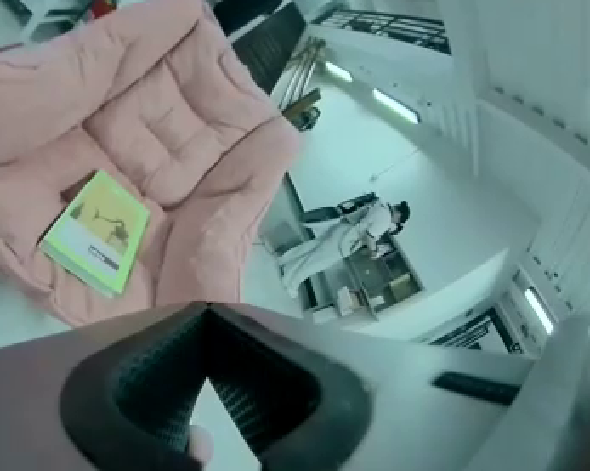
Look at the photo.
(1) Between the spot at (349, 56) and the spot at (327, 92), what's closest to the camera? Use a full sentence.
Solution: For the spot at (349, 56) versus the spot at (327, 92), closer to the camera is the spot at (349, 56).
(2) Between the spot at (99, 136) and the spot at (339, 162), what's closest to the camera? Use a full sentence.
Solution: For the spot at (99, 136) versus the spot at (339, 162), closer to the camera is the spot at (99, 136).
(3) Between the spot at (424, 63) and the spot at (373, 90), what's closest to the camera? Use a full sentence.
Solution: For the spot at (424, 63) versus the spot at (373, 90), closer to the camera is the spot at (424, 63).
(4) If I'm looking through this camera, how far away is the spot at (432, 192)? Use a full sentence.
Solution: The spot at (432, 192) appears at a camera distance of 331 centimeters.
(5) What is the Euclidean distance between the spot at (432, 192) and the spot at (373, 90)? Use a full sentence.
Solution: Between the spot at (432, 192) and the spot at (373, 90), the distance is 206 centimeters.
(6) distance the spot at (99, 136) and the spot at (339, 162)
Use a full sentence.
Solution: Measured in 3D, the distance from the spot at (99, 136) to the spot at (339, 162) is 393 centimeters.
(7) Estimate how far the spot at (424, 63) lies from the spot at (349, 56) in the physical scene. Use a full sentence.
Solution: distance from the spot at (349, 56) to the spot at (424, 63) is roughly 189 centimeters
